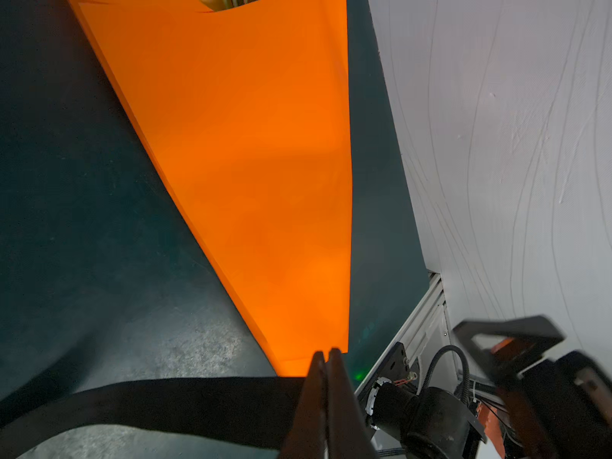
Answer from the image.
the depth at point x=39, y=351 (cm)? Number only.
Answer: 19.1
distance from camera to point x=546, y=143 (cm)? Number only.
Answer: 36.1
Can you tell me which is farther away, point x=487, y=58 or point x=123, y=144?
Answer: point x=487, y=58
So how far away from us is point x=31, y=371 in this picture (cm)? Number only.
Answer: 18.9
